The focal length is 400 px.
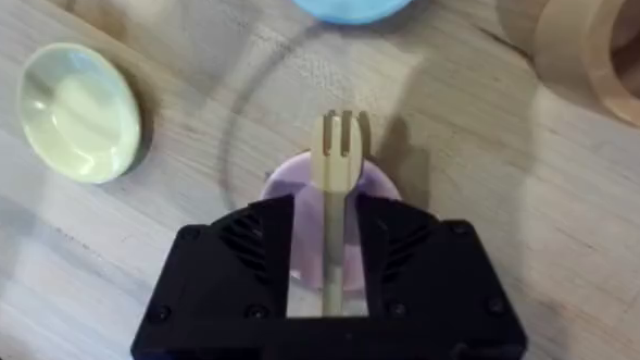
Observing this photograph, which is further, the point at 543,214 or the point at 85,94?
the point at 85,94

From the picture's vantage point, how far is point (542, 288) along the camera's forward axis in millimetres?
205

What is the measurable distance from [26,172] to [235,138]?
0.153 m

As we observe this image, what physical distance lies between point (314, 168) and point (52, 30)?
0.169 metres

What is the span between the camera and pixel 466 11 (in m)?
0.173

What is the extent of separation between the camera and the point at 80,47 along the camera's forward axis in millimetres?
212

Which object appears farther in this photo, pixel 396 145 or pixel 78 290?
pixel 78 290

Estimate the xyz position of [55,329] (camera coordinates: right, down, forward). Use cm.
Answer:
(-19.8, 11.2, 30.1)

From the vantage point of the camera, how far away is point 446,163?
0.196 meters

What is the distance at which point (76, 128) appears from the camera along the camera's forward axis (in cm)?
23.6

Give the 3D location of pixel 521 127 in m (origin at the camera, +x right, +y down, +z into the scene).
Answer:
(0.093, -0.024, 0.183)

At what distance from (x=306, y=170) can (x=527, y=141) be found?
0.106 meters

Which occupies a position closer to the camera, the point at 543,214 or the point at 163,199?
the point at 543,214

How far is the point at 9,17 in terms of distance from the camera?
22.7 cm

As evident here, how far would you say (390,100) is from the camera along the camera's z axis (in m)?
0.193

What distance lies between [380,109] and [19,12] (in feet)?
0.698

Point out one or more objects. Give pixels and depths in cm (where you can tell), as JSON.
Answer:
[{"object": "pale wooden fork", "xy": [338, 157], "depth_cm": 19.7}, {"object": "small pink plate", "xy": [388, 194]}, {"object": "tan cup", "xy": [594, 47], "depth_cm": 11.9}]

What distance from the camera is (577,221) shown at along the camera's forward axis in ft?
0.625
